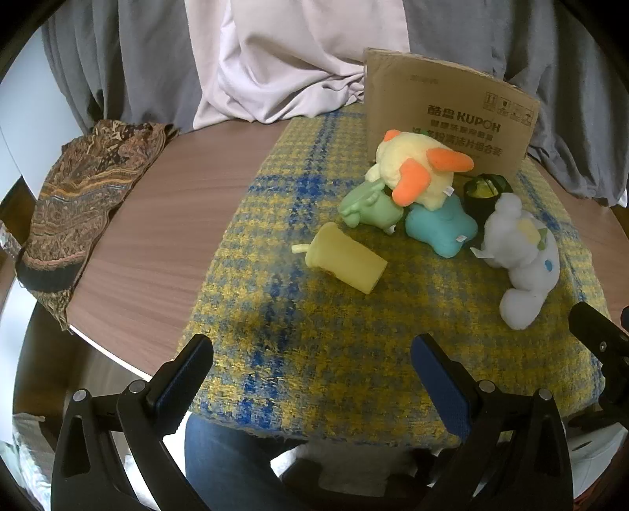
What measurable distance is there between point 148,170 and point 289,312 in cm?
46.4

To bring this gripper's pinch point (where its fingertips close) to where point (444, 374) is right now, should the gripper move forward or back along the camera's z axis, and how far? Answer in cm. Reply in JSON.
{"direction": "back", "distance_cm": 5.8}

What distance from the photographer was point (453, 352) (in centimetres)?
15.1

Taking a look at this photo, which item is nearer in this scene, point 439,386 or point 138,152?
point 439,386

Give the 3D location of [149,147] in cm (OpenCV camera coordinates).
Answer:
(-41.0, -30.2, 46.1)

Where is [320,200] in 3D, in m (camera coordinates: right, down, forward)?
(0.011, -0.072, 0.259)

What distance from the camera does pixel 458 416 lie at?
0.058 meters

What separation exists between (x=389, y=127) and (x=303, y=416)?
0.994ft

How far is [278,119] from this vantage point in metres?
0.434

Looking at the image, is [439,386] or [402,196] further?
[402,196]

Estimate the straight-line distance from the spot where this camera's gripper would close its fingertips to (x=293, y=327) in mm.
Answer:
51

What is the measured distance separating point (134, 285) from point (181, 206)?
0.425 ft

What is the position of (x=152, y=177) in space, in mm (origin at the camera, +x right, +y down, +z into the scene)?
(-312, -175, 378)

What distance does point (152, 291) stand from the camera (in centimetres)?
21.7

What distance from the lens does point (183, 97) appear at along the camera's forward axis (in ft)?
1.594

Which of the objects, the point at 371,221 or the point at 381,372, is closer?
the point at 381,372

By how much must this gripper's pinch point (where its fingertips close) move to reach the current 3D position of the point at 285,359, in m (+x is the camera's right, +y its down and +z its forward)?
(-0.018, 0.032, 0.033)

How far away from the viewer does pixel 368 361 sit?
158 millimetres

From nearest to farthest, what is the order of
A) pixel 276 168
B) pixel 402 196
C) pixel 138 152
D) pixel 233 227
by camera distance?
pixel 402 196, pixel 233 227, pixel 276 168, pixel 138 152

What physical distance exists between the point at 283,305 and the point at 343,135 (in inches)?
12.10

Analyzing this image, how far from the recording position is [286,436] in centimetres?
13.4

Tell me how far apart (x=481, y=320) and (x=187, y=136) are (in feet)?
2.166

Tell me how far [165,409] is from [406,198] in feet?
0.649

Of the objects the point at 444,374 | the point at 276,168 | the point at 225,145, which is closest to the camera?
the point at 444,374

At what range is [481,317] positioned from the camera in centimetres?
16.3

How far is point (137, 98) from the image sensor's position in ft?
1.364

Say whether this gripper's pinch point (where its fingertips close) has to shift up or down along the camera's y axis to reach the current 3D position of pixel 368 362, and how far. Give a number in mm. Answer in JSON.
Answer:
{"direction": "down", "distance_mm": 33}
